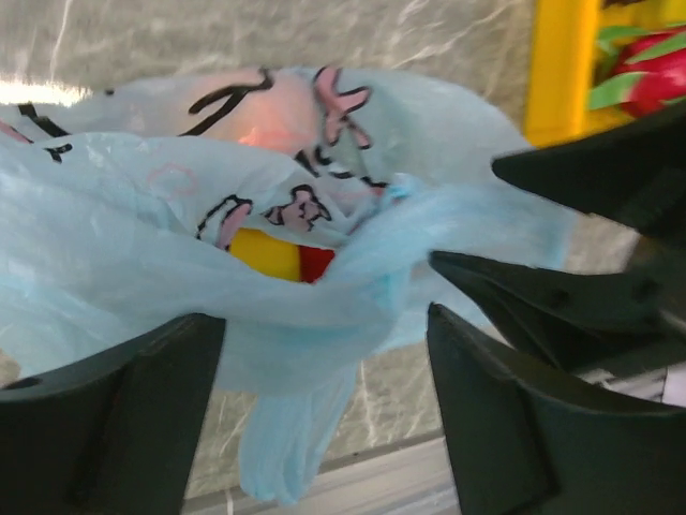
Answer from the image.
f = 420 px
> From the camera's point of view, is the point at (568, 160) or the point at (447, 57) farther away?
The point at (447, 57)
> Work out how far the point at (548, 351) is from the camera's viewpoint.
17.0 centimeters
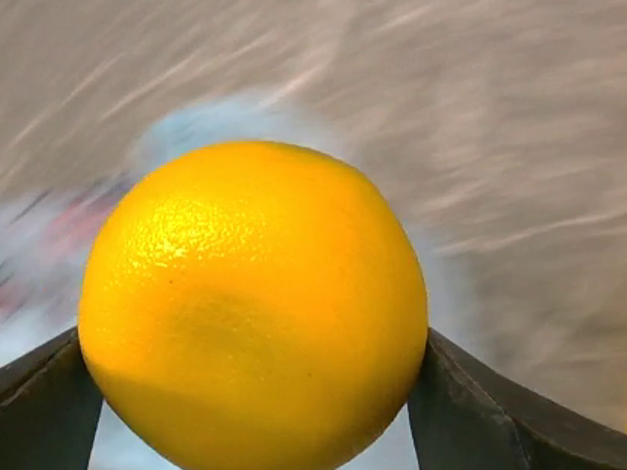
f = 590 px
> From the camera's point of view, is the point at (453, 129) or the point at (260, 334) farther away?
The point at (453, 129)
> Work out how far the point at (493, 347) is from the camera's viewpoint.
36.0 centimeters
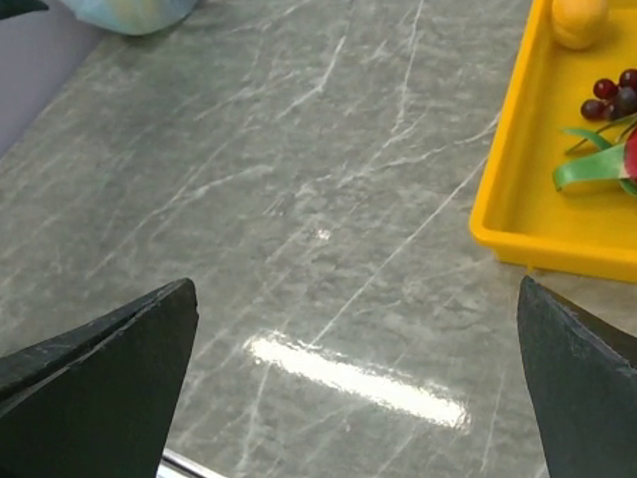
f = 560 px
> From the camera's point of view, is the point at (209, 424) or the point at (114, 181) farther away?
The point at (114, 181)
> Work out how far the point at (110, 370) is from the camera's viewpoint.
10.7 centimeters
